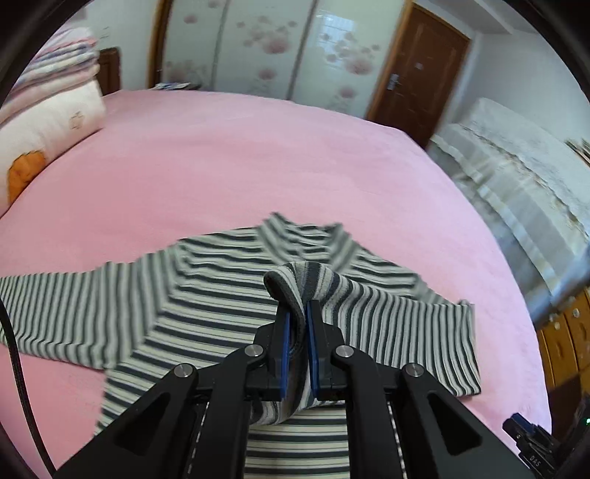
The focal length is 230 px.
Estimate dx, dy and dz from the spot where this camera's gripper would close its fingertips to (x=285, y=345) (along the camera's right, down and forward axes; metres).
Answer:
(-0.003, 0.001, -0.050)

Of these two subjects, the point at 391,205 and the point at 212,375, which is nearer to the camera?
the point at 212,375

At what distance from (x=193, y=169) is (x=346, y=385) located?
18.22 inches

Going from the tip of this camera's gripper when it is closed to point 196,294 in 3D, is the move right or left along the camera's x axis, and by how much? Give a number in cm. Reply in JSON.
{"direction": "left", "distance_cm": 10.6}

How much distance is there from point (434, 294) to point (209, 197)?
1.292 feet

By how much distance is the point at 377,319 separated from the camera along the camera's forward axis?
254 mm

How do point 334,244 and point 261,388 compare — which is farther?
point 334,244

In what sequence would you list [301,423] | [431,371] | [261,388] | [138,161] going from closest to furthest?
[261,388] < [301,423] < [431,371] < [138,161]

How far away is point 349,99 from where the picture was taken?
1527 millimetres

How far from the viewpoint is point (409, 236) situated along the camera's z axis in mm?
401

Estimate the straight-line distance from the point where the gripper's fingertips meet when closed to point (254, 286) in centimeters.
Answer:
13.2

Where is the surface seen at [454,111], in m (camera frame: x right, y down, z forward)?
(1.756, -1.522, 1.654)

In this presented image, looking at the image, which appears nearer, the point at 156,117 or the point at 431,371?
the point at 431,371

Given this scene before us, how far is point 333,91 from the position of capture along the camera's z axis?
1.488 m

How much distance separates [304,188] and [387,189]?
237mm

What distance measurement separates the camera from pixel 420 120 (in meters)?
2.005

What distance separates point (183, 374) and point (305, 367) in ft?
0.213

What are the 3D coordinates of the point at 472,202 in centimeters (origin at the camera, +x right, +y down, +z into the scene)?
(103.1, -27.6, 98.4)

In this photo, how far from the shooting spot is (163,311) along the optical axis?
206mm

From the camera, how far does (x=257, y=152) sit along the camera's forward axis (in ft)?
1.688

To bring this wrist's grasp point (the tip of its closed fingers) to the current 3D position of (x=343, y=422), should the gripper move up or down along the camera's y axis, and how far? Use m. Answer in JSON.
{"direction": "down", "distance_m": 0.133}

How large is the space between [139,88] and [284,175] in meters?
1.949

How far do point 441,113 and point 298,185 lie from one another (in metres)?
2.686

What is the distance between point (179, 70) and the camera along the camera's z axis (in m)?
1.311

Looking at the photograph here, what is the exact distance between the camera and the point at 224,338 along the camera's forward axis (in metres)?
0.206

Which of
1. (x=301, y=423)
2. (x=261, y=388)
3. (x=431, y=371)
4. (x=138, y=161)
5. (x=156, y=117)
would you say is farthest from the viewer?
(x=156, y=117)

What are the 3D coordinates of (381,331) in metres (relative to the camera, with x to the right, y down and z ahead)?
(0.105, 0.097, 0.245)
